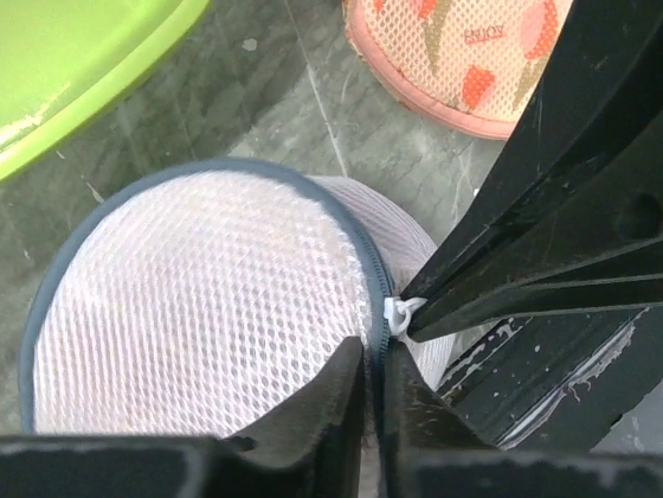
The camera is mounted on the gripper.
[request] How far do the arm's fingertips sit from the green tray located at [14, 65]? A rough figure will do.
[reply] 0.25 meters.
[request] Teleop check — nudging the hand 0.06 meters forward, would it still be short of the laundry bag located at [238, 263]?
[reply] No.
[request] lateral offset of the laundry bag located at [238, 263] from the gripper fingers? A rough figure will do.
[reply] Left 0.05 meters.
